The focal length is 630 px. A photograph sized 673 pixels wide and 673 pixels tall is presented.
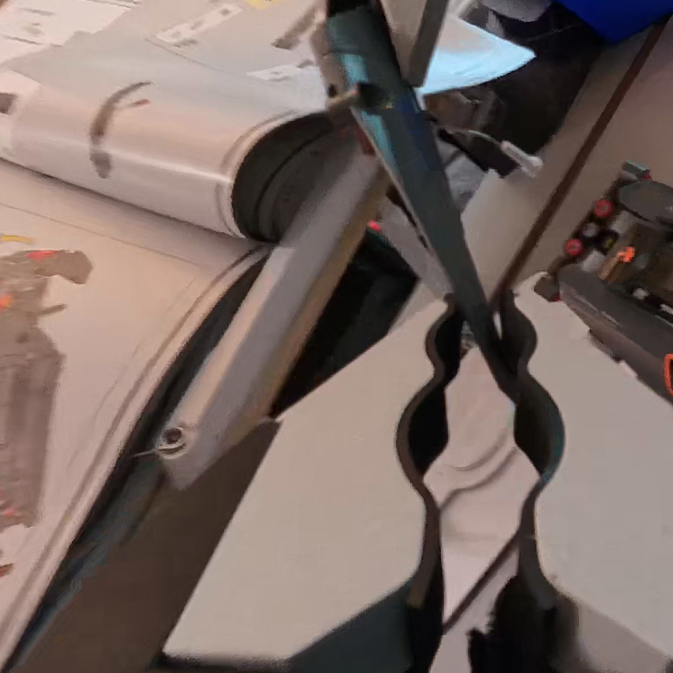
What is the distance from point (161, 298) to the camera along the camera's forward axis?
0.289m

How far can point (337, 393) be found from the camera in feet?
0.337

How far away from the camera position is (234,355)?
0.277 meters

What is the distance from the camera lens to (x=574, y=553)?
0.068 metres

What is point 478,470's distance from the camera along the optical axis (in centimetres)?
37.0

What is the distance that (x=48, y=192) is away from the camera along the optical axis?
0.352 m

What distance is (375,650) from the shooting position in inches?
2.68
